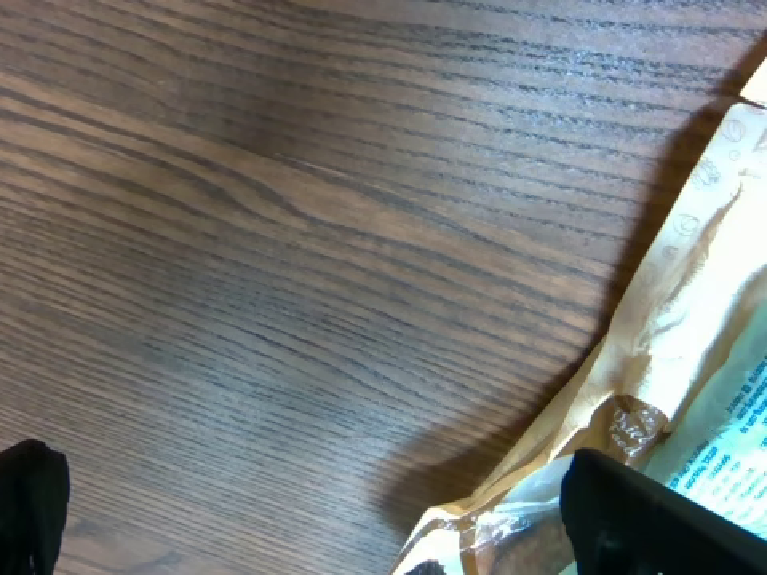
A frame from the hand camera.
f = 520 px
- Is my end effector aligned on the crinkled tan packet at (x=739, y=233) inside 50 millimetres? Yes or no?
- No.
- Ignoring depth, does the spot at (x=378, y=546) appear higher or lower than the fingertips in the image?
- Lower.
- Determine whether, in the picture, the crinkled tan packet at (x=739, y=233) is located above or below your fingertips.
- Above.
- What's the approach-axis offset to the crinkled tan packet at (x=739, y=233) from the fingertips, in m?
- About 0.059 metres.
